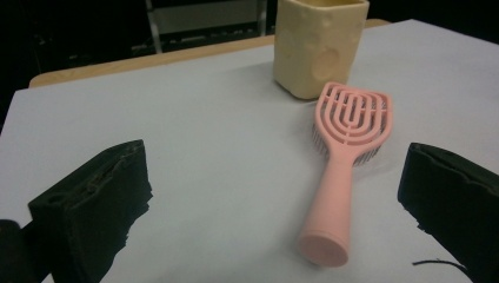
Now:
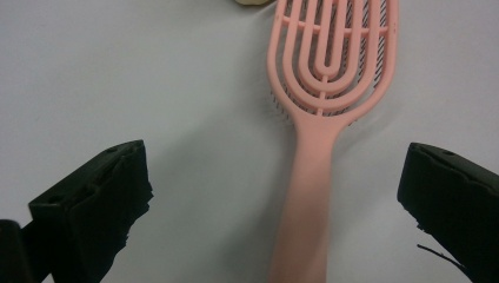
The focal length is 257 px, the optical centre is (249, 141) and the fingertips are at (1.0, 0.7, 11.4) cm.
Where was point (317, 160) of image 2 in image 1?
[343, 164]
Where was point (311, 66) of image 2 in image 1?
[341, 120]
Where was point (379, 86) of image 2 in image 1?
[383, 133]
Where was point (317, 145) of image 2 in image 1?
[343, 157]
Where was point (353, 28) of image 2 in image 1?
[366, 109]
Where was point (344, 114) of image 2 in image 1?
[360, 145]
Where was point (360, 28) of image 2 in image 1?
[370, 109]
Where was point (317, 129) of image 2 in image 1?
[343, 150]
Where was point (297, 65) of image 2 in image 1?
[332, 120]
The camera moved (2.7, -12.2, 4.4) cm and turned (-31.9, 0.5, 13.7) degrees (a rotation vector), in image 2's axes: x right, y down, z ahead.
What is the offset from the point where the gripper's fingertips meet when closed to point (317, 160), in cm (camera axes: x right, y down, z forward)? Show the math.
Same point in image 1: (343, 164)
Lens distortion: small
Without the rotation = (343, 164) rotated by (31.9, -0.5, -13.7) degrees = (338, -15)
Shift in y = -15 - 160 = -175 px
Pixels from centre = -15 - 141 = -156 px
Depth = (focal length * move down - pixels from centre * move ahead) / shift = (257 * (-12.2) - (-156) * 4.4) / (-175) = (-3135.4 - (-686.4)) / (-175) = -2449 / (-175) = 14.0 cm
Right of the camera = (x - centre x) * depth / focal length = (317 - 249) * 14.0 / 257 = 3.7 cm
Down from the camera = (y - centre y) * depth / focal length = (160 - 141) * 14.0 / 257 = 1.0 cm
Offset = (right, down, depth) - fingertips = (3.7, 1.0, 14.0) - (1.0, 0.7, 11.4) = (2.7, 0.3, 2.6) cm
If I closed now, would that point be between the fingertips? no
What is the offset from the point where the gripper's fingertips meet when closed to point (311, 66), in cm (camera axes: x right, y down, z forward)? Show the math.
Same point in image 1: (341, 120)
Lens distortion: small
Without the rotation = (341, 120) rotated by (31.9, -0.5, -13.7) degrees = (333, -78)
Shift in y = -78 - 66 = -144 px
Pixels from centre = -78 - 141 = -219 px
Depth = (focal length * move down - pixels from centre * move ahead) / shift = (257 * (-12.2) - (-219) * 4.4) / (-144) = (-3135.4 - (-963.6)) / (-144) = -2171.8 / (-144) = 15.1 cm
Right of the camera = (x - centre x) * depth / focal length = (311 - 249) * 15.1 / 257 = 3.6 cm
Down from the camera = (y - centre y) * depth / focal length = (66 - 141) * 15.1 / 257 = -4.4 cm
Offset = (right, down, depth) - fingertips = (3.6, -4.4, 15.1) - (1.0, 0.7, 11.4) = (2.6, -5.1, 3.7) cm
If I closed now, would that point be between the fingertips? no
